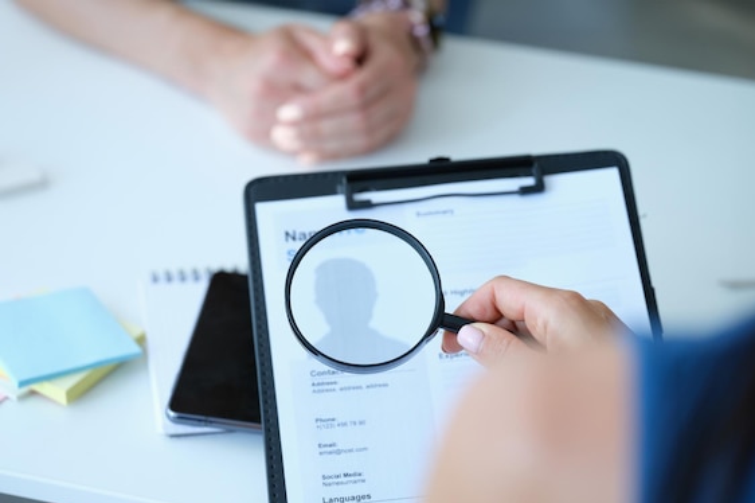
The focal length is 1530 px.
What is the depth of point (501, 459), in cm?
59.0
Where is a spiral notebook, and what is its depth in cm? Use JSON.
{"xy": [171, 335], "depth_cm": 93.9}
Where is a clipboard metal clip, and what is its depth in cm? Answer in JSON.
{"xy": [441, 180], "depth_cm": 89.6}
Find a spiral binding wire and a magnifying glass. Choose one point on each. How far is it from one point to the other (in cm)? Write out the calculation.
Spiral binding wire: pixel (190, 275), depth ≈ 97.9 cm
Magnifying glass: pixel (366, 296), depth ≈ 82.5 cm
Gap across the image ≈ 11.9 cm
Depth gap = 97.9 − 82.5 = 15.4 cm
Total distance = √(gap across the image² + depth gap²) = √(11.9² + 15.4²) = 19.5 cm
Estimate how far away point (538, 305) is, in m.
0.779
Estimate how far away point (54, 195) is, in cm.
102.4
